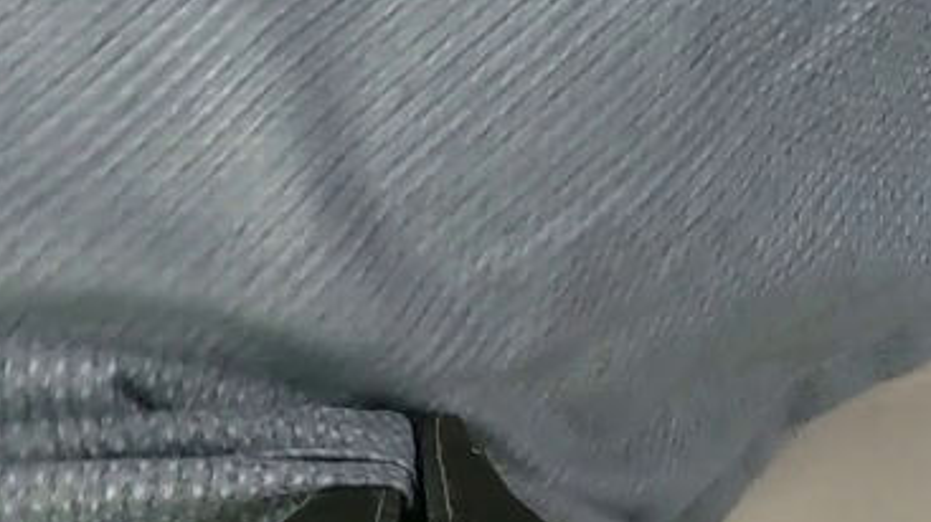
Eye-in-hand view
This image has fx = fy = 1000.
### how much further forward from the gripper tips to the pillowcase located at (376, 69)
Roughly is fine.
3 centimetres

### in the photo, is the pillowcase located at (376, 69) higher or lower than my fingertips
higher

